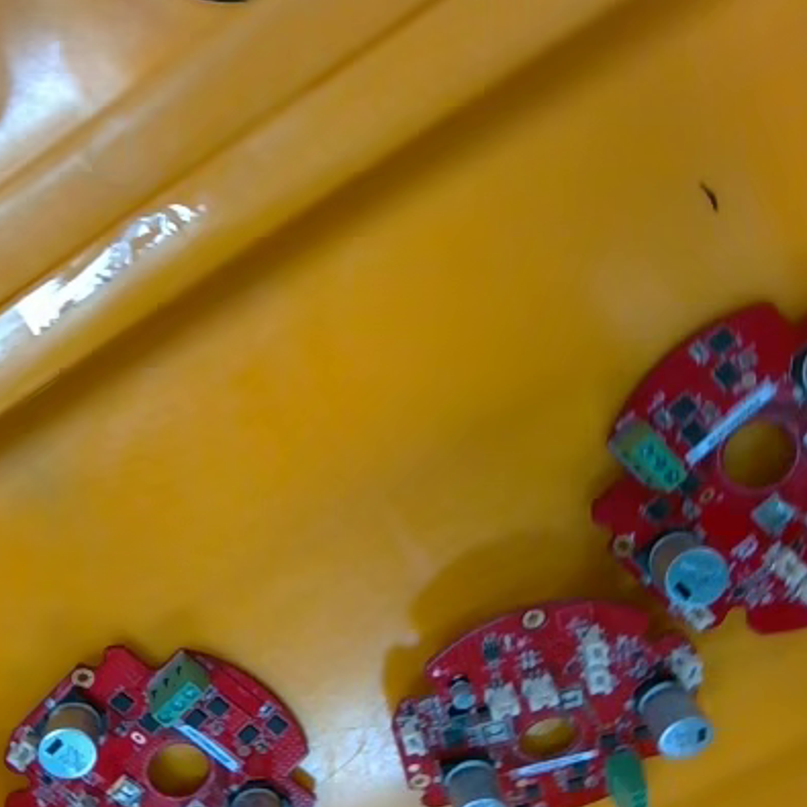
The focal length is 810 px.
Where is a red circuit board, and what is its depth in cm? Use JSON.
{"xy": [673, 442], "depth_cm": 21.4}
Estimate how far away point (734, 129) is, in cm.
19.1
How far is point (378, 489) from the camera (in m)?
0.221
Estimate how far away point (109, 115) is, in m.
0.129
